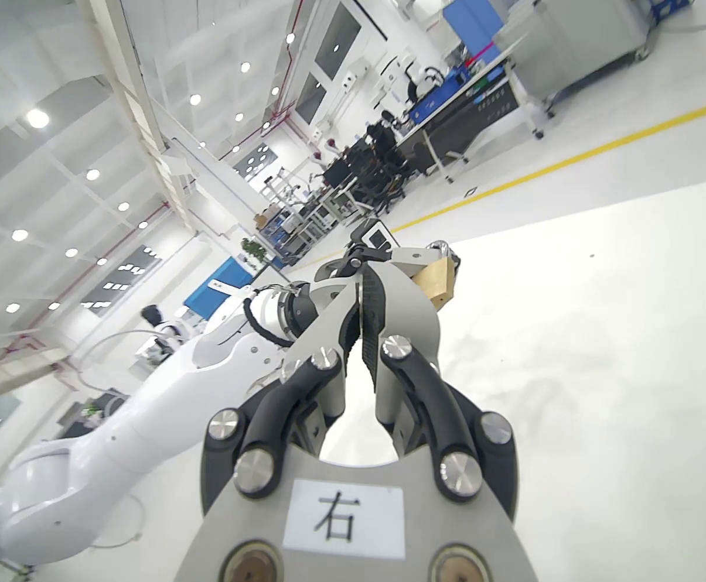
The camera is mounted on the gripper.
What is the depth value of the surface at (517, 19)? Measure in centimetres. Answer: roughly 213 centimeters
What's the distance to the surface at (568, 214) from the camera position? Measure in centimetres. Answer: roughly 142 centimeters
What is the direct line distance between the surface at (568, 214) and the surface at (242, 107)? Measure in centimetres. Answer: roughly 649 centimeters
At what distance from the camera does the surface at (327, 487) appear? Measure in centimetres. Answer: roughly 6 centimeters
